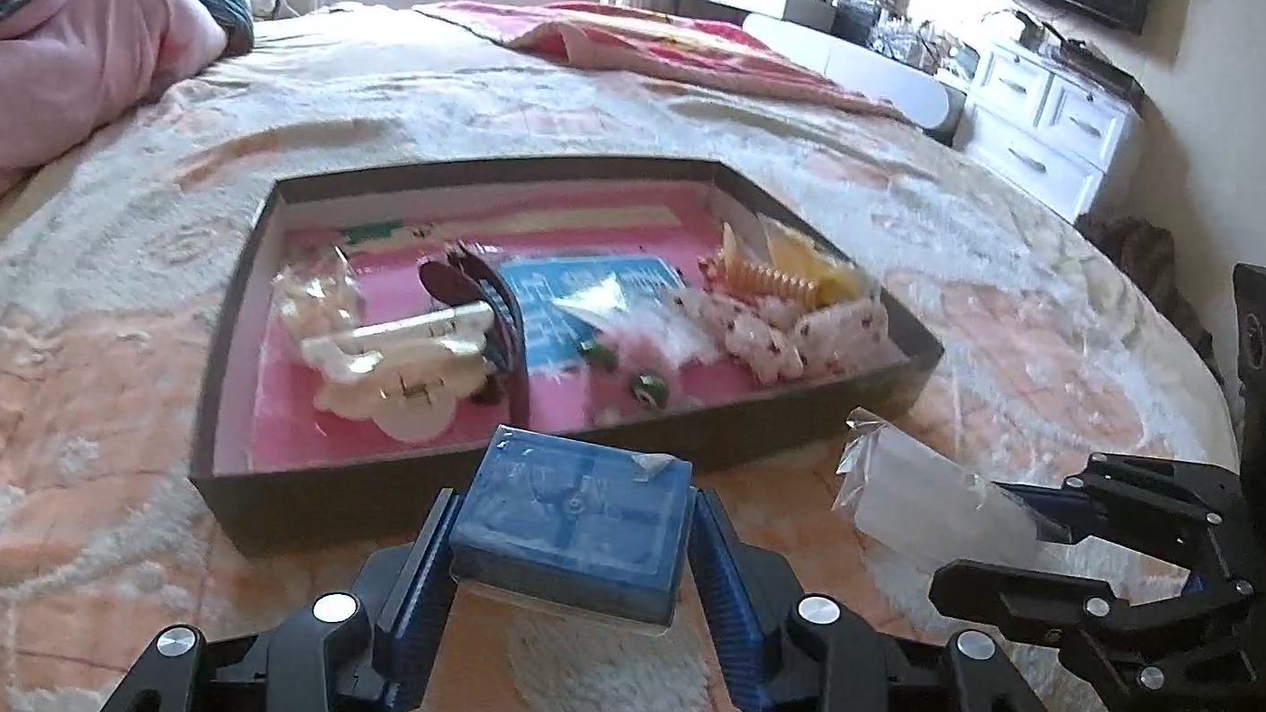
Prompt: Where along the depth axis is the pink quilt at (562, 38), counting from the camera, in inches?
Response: 28.0 inches

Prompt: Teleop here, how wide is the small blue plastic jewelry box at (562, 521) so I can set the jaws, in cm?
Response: 4.1 centimeters

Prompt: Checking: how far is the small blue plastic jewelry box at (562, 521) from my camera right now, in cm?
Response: 9.8 centimeters

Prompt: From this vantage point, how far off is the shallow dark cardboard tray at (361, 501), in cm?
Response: 14.9 centimeters

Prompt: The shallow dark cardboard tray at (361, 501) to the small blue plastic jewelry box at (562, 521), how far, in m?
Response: 0.079 meters

